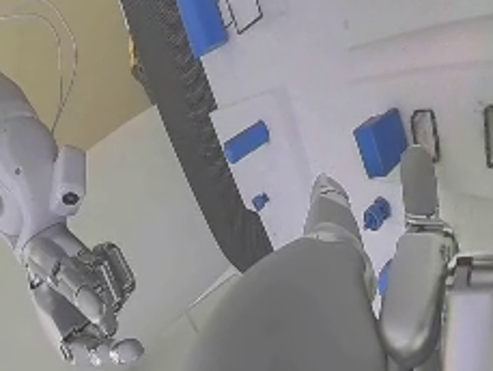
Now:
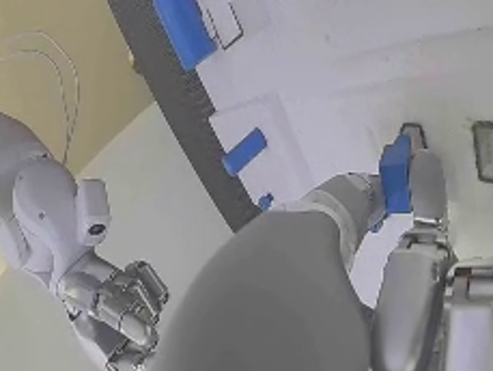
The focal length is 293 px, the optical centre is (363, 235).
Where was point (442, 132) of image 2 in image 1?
[453, 118]
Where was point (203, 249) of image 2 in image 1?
[186, 262]
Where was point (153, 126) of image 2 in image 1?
[148, 127]
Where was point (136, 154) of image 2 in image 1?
[127, 155]
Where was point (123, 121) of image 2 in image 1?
[117, 123]
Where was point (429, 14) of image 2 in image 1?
[449, 0]
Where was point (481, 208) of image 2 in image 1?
[488, 196]
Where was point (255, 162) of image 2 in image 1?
[253, 157]
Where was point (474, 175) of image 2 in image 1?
[483, 162]
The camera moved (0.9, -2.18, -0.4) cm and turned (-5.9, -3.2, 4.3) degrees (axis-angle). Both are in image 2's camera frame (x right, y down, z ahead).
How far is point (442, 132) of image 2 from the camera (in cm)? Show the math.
Same point in image 1: (453, 118)
Lens distortion: too large to triangulate
Depth ≈ 12.2 cm
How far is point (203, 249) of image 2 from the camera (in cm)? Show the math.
Same point in image 1: (186, 262)
Lens distortion: too large to triangulate
Depth ≈ 148.1 cm
